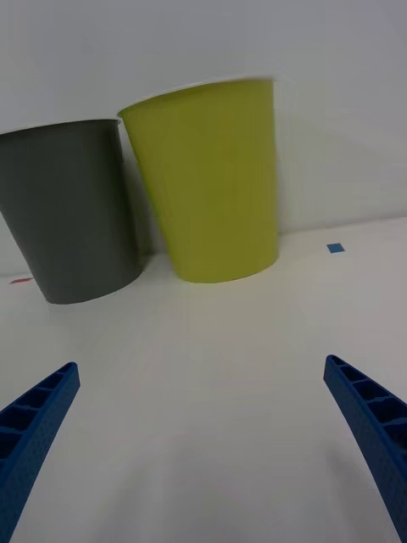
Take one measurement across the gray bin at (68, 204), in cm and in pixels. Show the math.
Actual size ≈ 23.0 cm
Edge pixels: (52, 124), (81, 301)
Apparent size = √((81 - 52)² + (301 - 124)²) = 179 px
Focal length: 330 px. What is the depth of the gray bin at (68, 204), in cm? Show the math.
Depth = focal length × actual size / apparent size = 330 × 23.0 / 179 = 42.4 cm
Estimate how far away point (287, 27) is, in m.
0.459
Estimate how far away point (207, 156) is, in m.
0.373
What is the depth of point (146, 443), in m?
0.216
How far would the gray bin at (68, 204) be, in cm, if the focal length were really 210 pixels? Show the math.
Depth = focal length × actual size / apparent size = 210 × 23.0 / 179 = 27.0 cm
